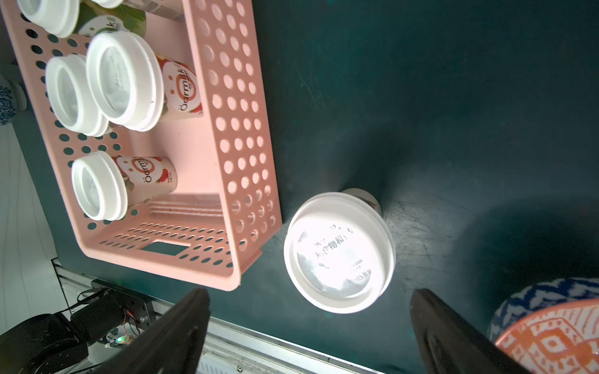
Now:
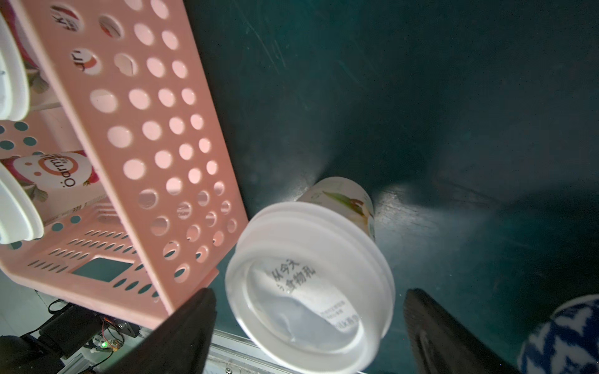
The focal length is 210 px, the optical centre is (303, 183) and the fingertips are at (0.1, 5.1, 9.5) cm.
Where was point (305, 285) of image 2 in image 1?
[335, 250]
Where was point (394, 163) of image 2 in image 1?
[398, 180]
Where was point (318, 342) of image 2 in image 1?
[340, 291]
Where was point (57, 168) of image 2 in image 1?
[142, 167]
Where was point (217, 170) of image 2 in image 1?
[267, 177]
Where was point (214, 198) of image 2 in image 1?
[264, 196]
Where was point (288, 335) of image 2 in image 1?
[321, 287]
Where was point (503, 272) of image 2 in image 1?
[479, 269]
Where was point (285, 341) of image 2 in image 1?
[318, 291]
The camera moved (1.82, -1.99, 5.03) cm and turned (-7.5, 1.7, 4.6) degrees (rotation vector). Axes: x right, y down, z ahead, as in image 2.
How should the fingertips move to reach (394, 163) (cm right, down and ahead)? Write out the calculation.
Same point in image 1: (398, 180)
Lens distortion: small
Corrected for the turn = (398, 180) rotated by (7.5, -1.7, -4.6) degrees = (390, 145)
Disparity in y = 145 - 163 = -18 px
Pixels from centre = 145 - 183 = -38 px
Depth = (focal length * move down - pixels from centre * move ahead) / disparity = (210 * (-1.99) - (-38) * 5.03) / (-18) = (-417.9 - (-191.14)) / (-18) = -226.76 / (-18) = 12.6 cm
Right of the camera = (x - centre x) * depth / focal length = (394 - 303) * 12.6 / 210 = 5.5 cm
Down from the camera = (y - centre y) * depth / focal length = (163 - 183) * 12.6 / 210 = -1.2 cm
From the fingertips = (right, down, depth) - fingertips = (5.5, -1.2, 12.6) - (0.1, 5.1, 9.5) = (5.4, -6.3, 3.1) cm
Would closing now pinch that exact spot? no
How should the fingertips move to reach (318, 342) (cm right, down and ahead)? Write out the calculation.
Same point in image 1: (340, 291)
Lens distortion: small
Corrected for the turn = (340, 291) rotated by (7.5, -1.7, -4.6) degrees = (339, 255)
Disparity in y = 255 - 342 = -87 px
Pixels from centre = 255 - 183 = 72 px
Depth = (focal length * move down - pixels from centre * move ahead) / disparity = (210 * (-1.99) - 72 * 5.03) / (-87) = (-417.9 - 362.16) / (-87) = -780.06 / (-87) = 9.0 cm
Right of the camera ≈ 0.6 cm
Down from the camera ≈ 6.4 cm
From the fingertips = (right, down, depth) - fingertips = (0.6, 6.4, 9.0) - (0.1, 5.1, 9.5) = (0.5, 1.3, -0.5) cm
Would closing now pinch that exact spot? yes
